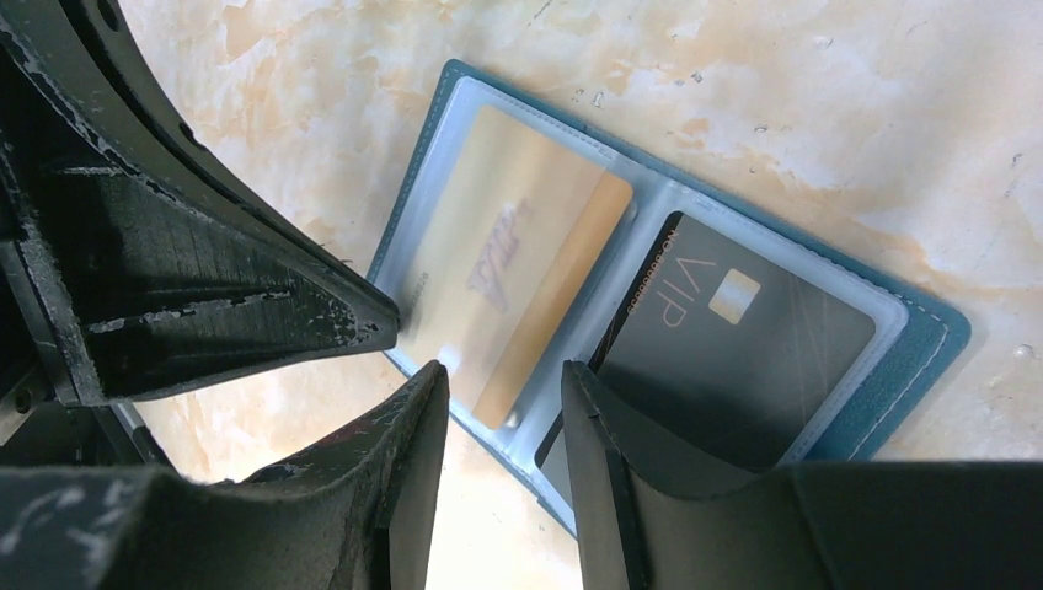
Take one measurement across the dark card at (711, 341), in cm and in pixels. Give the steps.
True span ≈ 5.1 cm
Edge pixels: (629, 295), (822, 403)
Span in the image = sqrt((822 - 629)^2 + (403 - 295)^2) = 221 px
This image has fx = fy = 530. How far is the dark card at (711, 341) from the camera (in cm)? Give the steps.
Distance = focal length * true span / span in the image = 530 * 5.1 / 221 = 12.2 cm
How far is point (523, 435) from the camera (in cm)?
16.4
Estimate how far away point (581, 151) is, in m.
0.148
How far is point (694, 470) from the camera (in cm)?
7.3
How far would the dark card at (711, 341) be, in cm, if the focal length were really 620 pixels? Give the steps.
Distance = focal length * true span / span in the image = 620 * 5.1 / 221 = 14.3 cm
